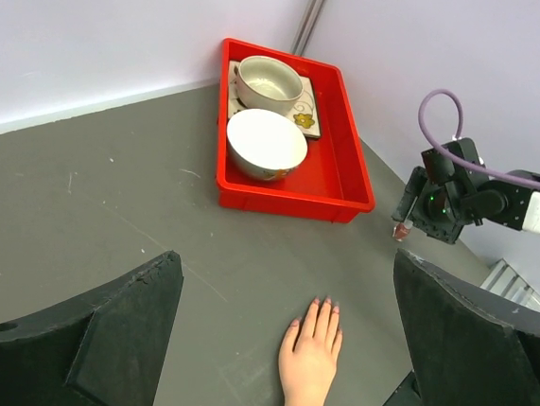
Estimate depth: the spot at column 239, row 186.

Its depth is about 23.8 inches.

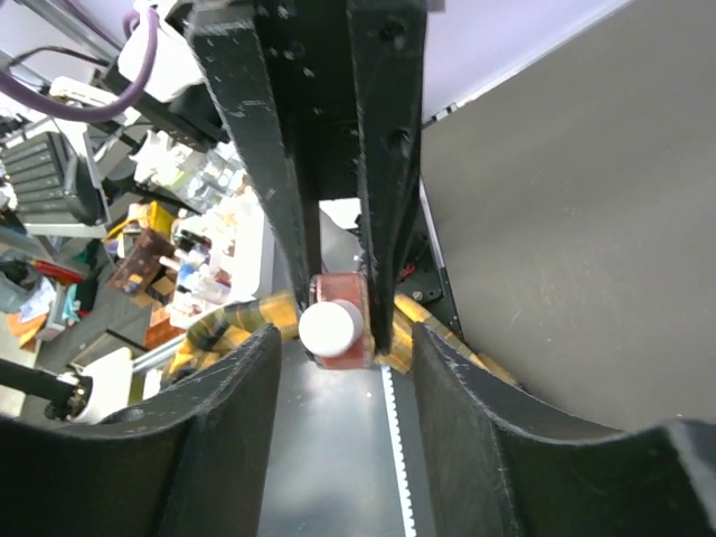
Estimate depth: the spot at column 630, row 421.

Its depth is about 17.4 inches.

